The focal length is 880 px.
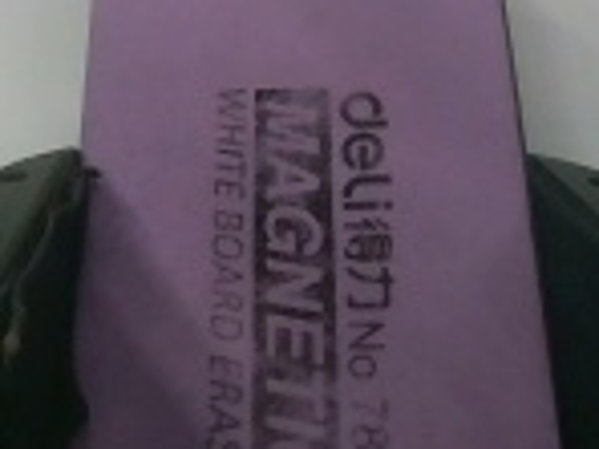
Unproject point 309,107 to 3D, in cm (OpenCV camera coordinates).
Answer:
(0.1, -1.2, 8.8)

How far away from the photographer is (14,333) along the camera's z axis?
6.7 centimetres

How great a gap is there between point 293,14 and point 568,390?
0.04 m

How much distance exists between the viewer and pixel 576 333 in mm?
81

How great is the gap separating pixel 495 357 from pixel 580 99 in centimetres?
6.5

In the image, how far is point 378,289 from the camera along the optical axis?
0.270 ft

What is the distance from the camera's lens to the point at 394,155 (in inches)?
3.39

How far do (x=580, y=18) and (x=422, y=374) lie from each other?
8.0cm

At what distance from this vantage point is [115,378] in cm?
8.1

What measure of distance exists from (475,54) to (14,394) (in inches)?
2.16

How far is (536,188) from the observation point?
3.41 inches

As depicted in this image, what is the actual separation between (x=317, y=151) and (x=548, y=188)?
0.073ft

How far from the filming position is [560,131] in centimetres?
13.1

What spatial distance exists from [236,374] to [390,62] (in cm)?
3.5

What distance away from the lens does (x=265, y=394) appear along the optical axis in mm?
79

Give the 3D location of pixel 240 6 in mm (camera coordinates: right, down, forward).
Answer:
(-6, -23, 92)

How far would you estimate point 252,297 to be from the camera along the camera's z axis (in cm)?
8.2

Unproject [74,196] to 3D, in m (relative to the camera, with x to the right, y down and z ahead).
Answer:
(-0.022, -0.003, 0.084)
